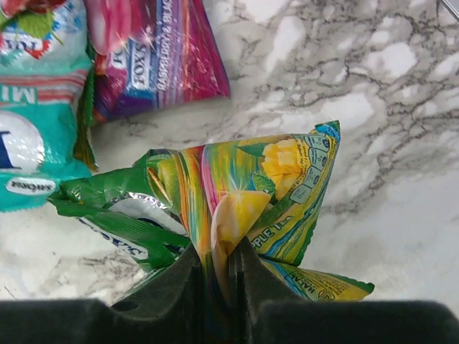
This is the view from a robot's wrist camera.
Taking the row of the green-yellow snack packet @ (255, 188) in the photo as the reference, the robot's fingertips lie below it.
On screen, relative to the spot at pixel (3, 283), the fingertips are higher.
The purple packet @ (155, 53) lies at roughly 7.7in from the camera.
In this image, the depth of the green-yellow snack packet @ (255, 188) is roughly 4.9in.
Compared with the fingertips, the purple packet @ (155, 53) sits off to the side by 1.5in left.
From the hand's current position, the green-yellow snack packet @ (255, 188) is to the right.
